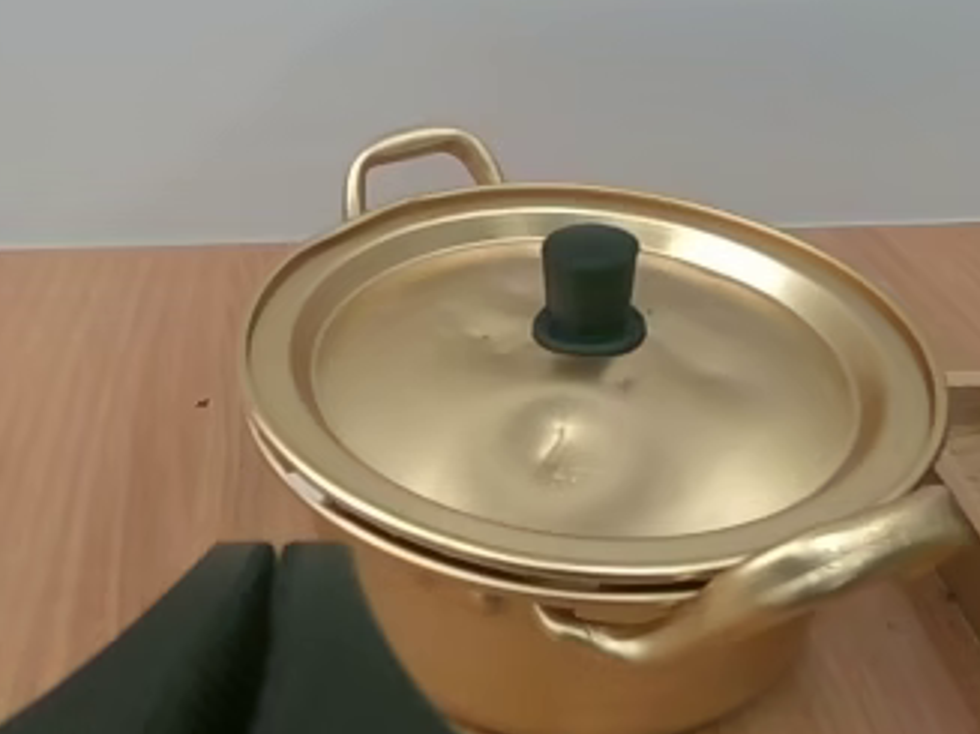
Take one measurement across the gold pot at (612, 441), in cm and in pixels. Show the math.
Actual span ~ 18.9 cm
Opposite edges: (415, 132), (777, 675)
Span in the image = sqrt((777 - 415)**2 + (675 - 132)**2) = 653 px
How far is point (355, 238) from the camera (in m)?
0.338
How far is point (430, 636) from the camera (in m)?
0.259
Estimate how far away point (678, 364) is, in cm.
27.9
